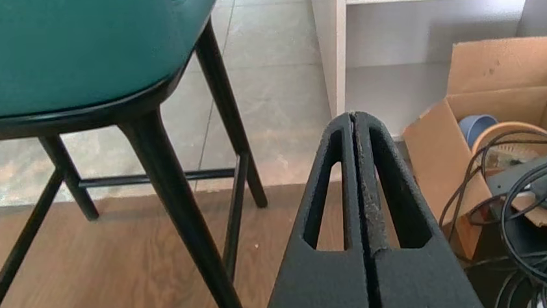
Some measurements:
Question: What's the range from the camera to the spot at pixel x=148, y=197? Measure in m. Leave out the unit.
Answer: 1.052

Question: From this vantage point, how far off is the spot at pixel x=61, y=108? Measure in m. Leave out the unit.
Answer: 0.366

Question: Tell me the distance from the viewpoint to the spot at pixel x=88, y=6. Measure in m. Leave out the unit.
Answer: 0.307

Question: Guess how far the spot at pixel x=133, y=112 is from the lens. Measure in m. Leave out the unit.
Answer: 0.393

